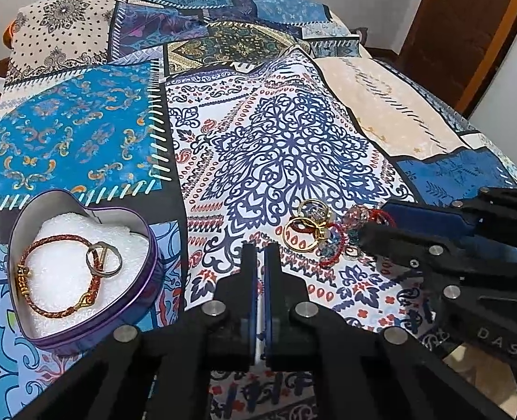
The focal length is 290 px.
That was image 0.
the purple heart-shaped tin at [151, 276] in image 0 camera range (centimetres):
14.7
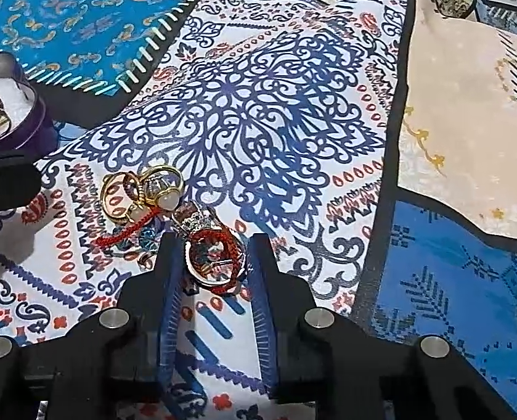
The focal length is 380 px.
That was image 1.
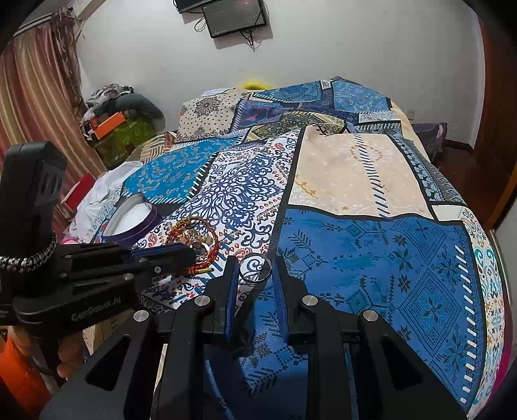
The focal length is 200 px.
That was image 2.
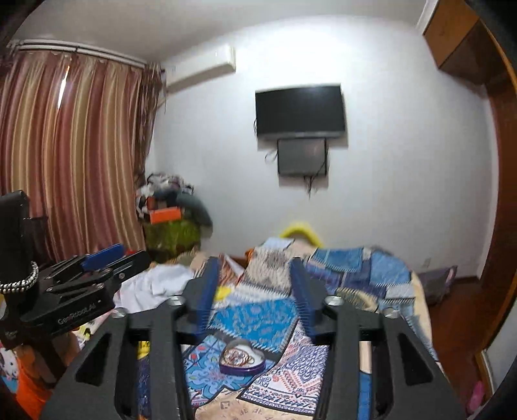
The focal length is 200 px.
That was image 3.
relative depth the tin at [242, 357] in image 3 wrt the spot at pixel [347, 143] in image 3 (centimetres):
-101.9
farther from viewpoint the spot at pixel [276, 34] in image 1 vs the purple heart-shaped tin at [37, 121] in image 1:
spot at pixel [276, 34] in image 1
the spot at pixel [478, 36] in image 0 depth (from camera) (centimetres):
107.8
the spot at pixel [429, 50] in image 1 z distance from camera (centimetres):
20.4
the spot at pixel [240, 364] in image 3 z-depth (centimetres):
33.9
